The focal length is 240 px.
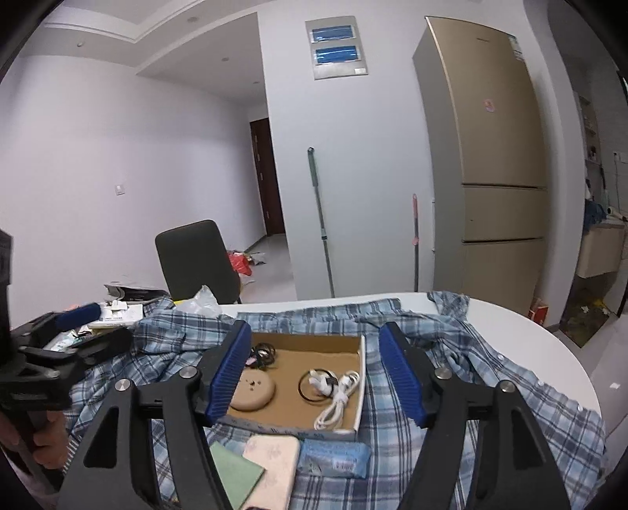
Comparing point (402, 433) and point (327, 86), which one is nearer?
point (402, 433)

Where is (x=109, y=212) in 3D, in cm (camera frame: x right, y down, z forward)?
(-153.6, -37.2, 130.8)

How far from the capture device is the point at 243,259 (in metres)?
2.67

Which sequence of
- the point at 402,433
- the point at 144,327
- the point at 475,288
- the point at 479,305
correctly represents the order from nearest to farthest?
the point at 402,433 → the point at 144,327 → the point at 479,305 → the point at 475,288

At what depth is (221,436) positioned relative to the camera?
250mm

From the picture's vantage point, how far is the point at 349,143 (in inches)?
50.53

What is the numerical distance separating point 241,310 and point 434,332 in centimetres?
45.5

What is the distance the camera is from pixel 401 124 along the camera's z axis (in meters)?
1.18

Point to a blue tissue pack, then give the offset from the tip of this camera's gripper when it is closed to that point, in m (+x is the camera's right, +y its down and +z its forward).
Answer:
(334, 457), offset (0.021, 0.171, 0.064)

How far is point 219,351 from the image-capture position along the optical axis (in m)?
0.09

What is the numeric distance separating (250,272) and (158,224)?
1.21 m

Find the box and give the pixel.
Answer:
[355,404]

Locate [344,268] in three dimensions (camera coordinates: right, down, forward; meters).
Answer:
(0.206, 0.044, 1.554)

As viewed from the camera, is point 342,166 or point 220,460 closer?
point 220,460

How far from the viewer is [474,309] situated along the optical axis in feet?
1.45

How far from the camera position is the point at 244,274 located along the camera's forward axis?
8.677 ft

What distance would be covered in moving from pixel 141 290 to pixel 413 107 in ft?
5.17

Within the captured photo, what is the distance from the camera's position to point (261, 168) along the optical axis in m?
3.99

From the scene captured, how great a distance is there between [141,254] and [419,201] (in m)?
2.13
